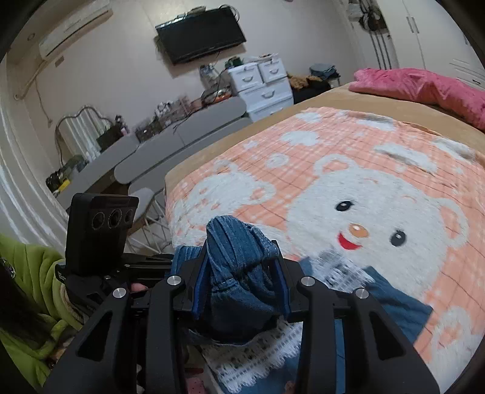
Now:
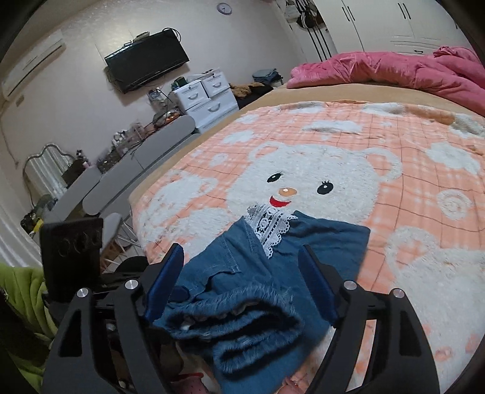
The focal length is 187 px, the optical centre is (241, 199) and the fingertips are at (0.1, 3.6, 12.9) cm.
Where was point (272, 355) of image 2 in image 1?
out of view
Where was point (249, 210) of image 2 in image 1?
[322, 253]
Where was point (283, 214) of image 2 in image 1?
[360, 272]
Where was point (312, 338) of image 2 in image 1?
out of view
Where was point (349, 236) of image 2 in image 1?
[415, 317]
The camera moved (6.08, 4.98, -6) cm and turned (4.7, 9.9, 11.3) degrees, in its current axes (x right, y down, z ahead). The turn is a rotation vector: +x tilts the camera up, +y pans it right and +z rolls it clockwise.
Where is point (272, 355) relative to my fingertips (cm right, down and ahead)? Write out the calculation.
In image 1: out of view, so can't triangulate
Estimated depth ≈ 12.2 cm
Right of the camera ≈ 2.8 cm
Down from the camera ≈ 14.2 cm
From the fingertips = (right, down, depth) − fingertips = (2.8, 14.2, 12.2) − (0.1, 3.6, 12.9) = (2.7, 10.6, -0.7) cm
Between the fingers? no
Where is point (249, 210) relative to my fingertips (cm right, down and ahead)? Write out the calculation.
In image 1: (322, 253)
Lens distortion: too large to triangulate
Estimated depth ≈ 26.3 cm
Right of the camera = (x − centre x) × depth / focal length = (249 − 241) × 26.3 / 187 = 1.1 cm
Down from the camera = (y − centre y) × depth / focal length = (210 − 199) × 26.3 / 187 = 1.5 cm
From the fingertips = (right, down, depth) − fingertips = (1.1, 1.5, 26.3) − (0.1, 3.6, 12.9) = (1.0, -2.1, 13.4) cm
Between the fingers? no
